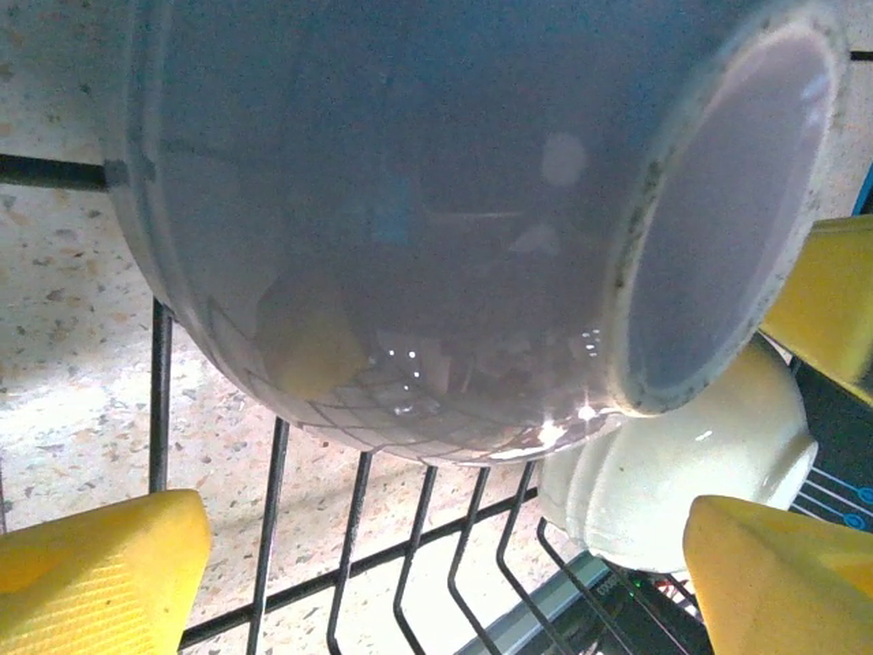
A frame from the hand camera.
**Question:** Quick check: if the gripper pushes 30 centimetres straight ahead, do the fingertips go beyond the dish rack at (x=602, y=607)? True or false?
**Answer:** true

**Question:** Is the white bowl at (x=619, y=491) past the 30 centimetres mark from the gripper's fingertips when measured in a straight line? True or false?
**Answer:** false

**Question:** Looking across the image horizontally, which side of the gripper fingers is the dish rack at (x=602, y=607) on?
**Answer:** right

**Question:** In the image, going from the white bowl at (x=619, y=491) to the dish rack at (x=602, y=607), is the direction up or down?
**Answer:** down

